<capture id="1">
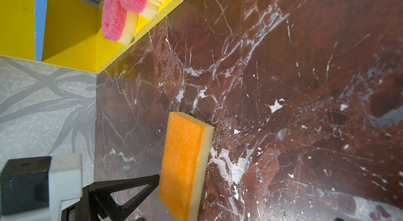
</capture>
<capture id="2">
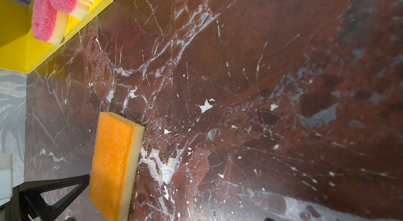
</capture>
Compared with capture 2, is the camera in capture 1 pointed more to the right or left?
left

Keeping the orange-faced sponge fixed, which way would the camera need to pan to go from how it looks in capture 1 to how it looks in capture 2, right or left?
right

